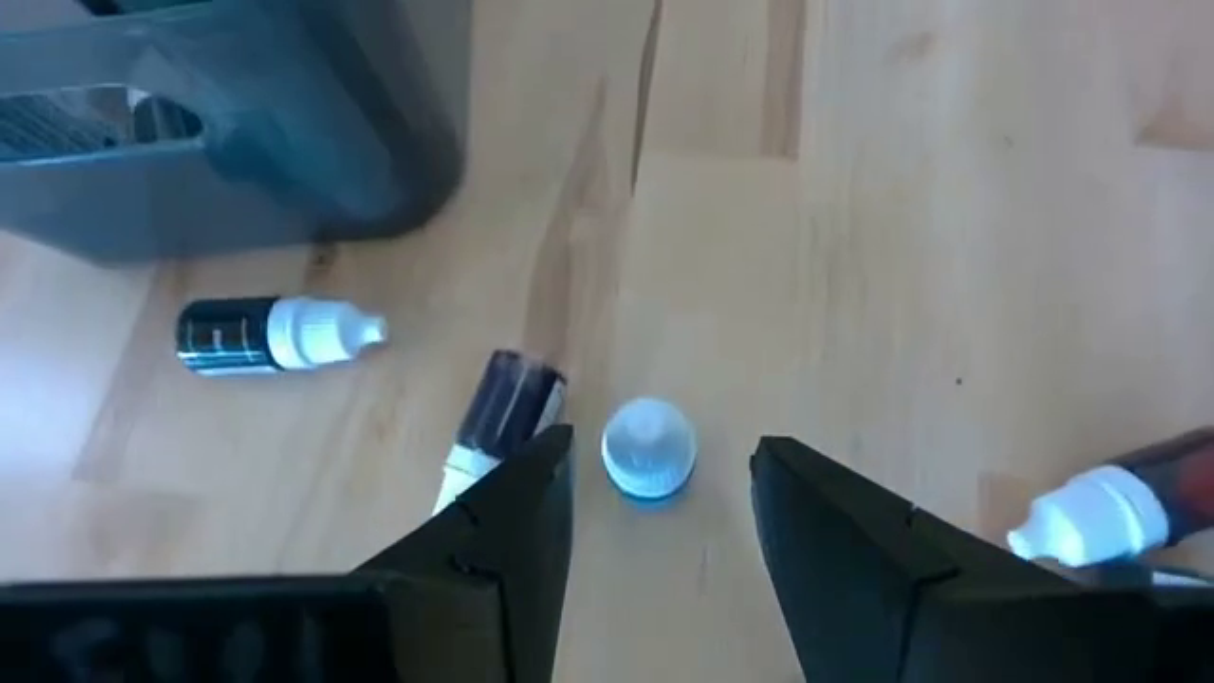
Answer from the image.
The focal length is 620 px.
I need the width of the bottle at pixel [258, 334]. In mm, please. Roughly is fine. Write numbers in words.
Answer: Seventeen millimetres.
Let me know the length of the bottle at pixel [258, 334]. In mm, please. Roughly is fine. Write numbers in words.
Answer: Forty-eight millimetres.
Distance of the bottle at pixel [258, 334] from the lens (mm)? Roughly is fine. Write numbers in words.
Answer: One hundred thirty-eight millimetres.
